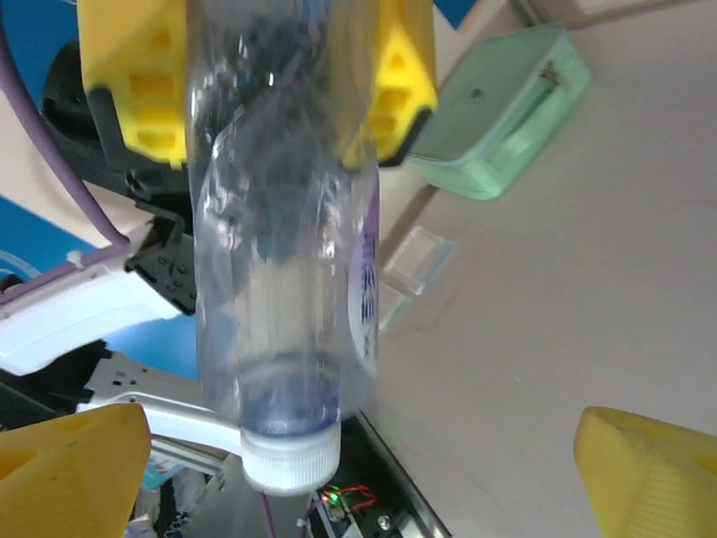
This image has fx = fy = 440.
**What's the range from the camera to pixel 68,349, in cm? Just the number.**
36.5

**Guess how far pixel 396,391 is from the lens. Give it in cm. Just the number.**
59.8

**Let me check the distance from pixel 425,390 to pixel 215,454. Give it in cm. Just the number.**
48.6

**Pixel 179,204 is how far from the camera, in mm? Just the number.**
261

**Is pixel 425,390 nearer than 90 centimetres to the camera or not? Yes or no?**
yes

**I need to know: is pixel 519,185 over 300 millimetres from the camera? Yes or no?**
yes

